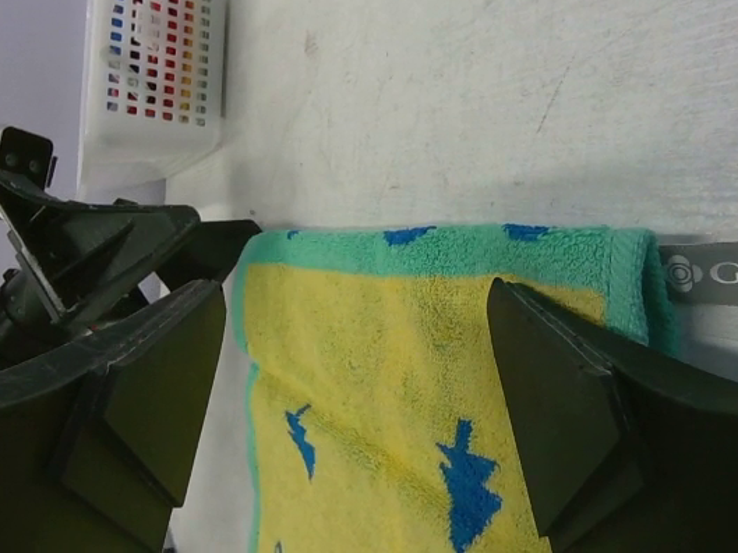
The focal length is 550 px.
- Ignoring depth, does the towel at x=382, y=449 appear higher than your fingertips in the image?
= no
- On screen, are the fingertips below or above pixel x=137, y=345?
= above
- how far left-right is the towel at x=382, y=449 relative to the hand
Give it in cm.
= right: 1.2
